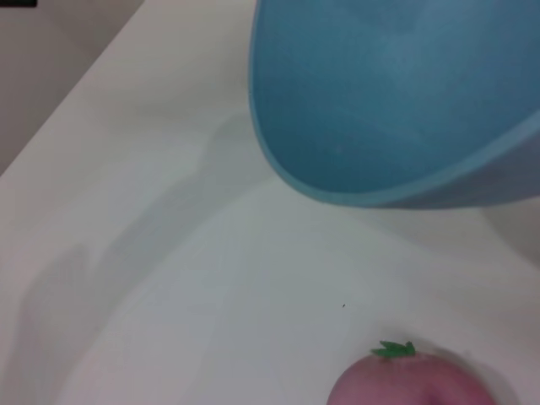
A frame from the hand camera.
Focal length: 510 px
Prompt: Taking 20 cm as the threshold, is the spot at (7, 313) beyond it from the camera? (yes/no)
Response: Yes.

Prompt: Does the spot at (159, 306) fall at a range of less than 50 cm from the camera? (yes/no)
Response: Yes.

Prompt: Please report the distance between the lens and the spot at (216, 206).
Response: Estimated at 36.8 cm.

Prompt: what is distance between the spot at (7, 313) and the spot at (326, 310)
Response: 31.9 cm or so.

